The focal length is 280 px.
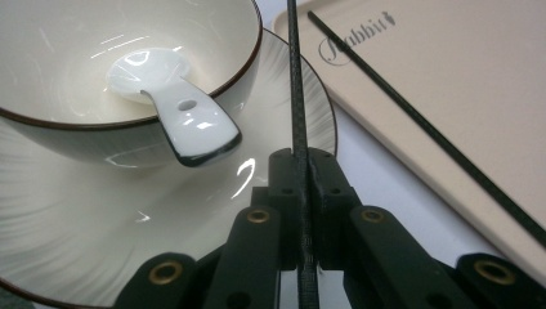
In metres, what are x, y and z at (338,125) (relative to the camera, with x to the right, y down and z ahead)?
(0.045, -0.020, 0.193)

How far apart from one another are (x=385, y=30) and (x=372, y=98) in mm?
88

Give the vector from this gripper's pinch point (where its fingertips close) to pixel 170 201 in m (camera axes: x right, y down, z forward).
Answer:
(-0.063, 0.017, 0.033)

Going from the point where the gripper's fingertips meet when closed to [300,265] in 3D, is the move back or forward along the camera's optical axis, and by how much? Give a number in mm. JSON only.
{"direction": "back", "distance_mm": 34}

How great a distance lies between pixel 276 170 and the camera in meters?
0.090

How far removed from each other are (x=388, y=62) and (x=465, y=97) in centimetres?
6.6

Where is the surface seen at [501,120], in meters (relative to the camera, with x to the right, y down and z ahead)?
(0.176, -0.026, 0.213)

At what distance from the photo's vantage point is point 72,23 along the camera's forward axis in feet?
0.457

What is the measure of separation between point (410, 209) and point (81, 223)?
0.588ft

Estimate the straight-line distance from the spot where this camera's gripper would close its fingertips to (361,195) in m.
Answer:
0.072

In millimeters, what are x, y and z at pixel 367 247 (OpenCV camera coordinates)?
(21, 20, 61)

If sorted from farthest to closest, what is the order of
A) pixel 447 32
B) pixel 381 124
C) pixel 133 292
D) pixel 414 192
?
pixel 447 32 > pixel 381 124 > pixel 414 192 > pixel 133 292

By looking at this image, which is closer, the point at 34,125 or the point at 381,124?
the point at 34,125

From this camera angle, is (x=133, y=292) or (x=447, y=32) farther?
(x=447, y=32)

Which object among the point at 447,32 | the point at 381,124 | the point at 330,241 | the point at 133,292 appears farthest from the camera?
the point at 447,32

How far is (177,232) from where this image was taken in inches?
5.49

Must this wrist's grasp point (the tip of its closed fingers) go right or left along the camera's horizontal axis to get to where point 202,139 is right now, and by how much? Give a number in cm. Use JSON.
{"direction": "left", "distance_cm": 2.8}

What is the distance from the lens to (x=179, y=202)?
0.482 ft

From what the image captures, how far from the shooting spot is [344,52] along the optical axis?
0.752 ft

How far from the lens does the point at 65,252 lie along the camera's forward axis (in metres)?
0.125

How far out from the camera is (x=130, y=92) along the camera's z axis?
14.7cm

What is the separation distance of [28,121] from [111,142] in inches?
0.93

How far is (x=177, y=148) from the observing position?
7.1 centimetres

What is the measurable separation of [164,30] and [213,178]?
0.089m

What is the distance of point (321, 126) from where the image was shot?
15.8cm

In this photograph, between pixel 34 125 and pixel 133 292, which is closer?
pixel 133 292

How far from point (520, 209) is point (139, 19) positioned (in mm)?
256
